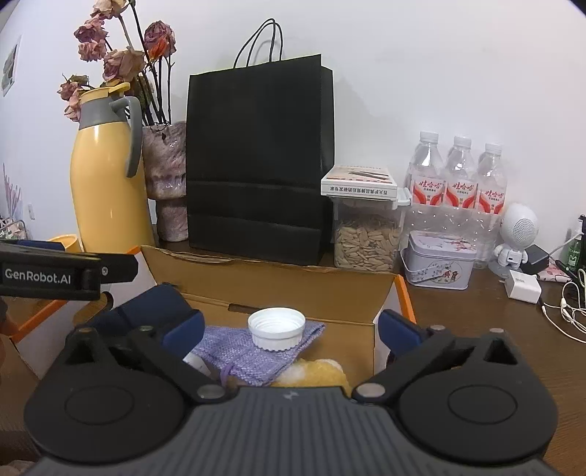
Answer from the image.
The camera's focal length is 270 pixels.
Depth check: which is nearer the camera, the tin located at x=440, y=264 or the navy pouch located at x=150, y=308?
The navy pouch.
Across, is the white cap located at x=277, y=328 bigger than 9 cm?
No.
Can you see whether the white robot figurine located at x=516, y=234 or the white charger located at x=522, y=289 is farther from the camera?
The white robot figurine.
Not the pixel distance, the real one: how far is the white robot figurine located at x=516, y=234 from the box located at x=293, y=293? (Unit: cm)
40.1 cm.
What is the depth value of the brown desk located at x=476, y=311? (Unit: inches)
12.1 in.
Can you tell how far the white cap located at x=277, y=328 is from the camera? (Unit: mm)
184 mm.
